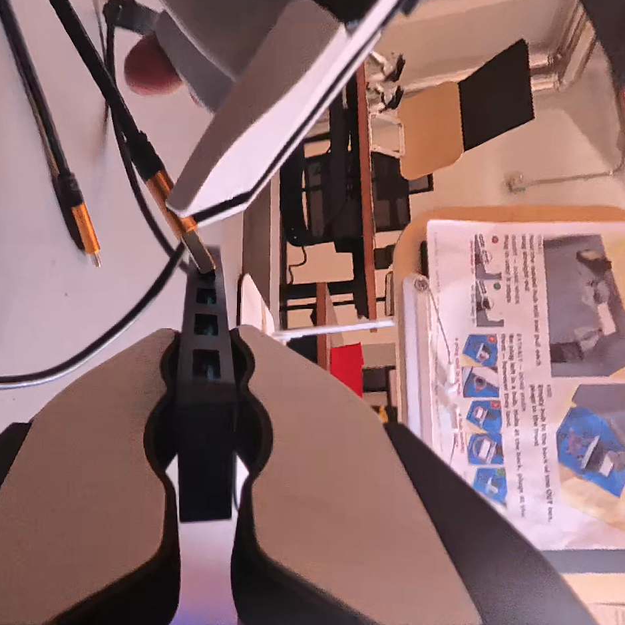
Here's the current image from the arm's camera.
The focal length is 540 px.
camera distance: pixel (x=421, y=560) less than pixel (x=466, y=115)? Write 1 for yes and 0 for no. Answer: 1
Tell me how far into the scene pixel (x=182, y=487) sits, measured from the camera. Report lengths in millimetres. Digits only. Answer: 94
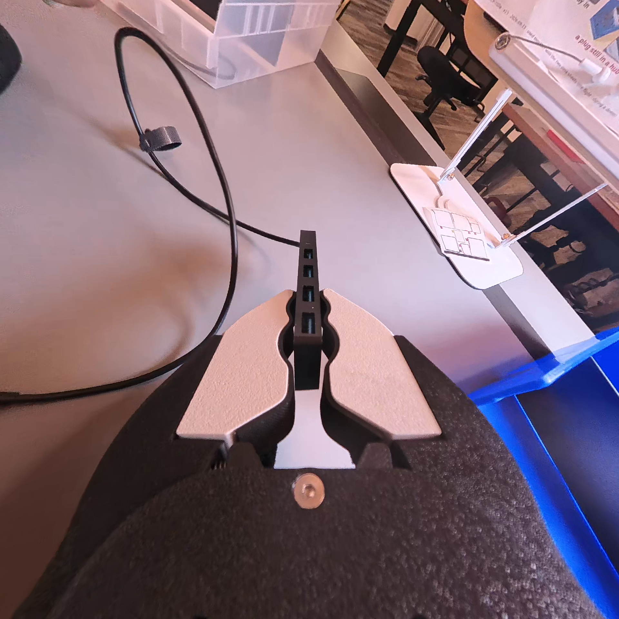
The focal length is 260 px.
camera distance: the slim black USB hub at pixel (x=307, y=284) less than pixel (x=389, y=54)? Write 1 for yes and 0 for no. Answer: 1
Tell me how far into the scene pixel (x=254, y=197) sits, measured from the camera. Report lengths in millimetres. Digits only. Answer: 256
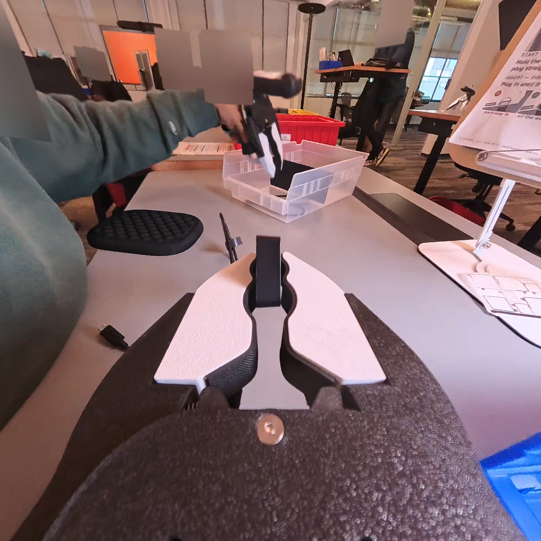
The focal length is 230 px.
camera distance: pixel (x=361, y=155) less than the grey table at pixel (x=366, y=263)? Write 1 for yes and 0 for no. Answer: 0
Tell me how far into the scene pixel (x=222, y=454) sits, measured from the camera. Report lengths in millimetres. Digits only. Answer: 46
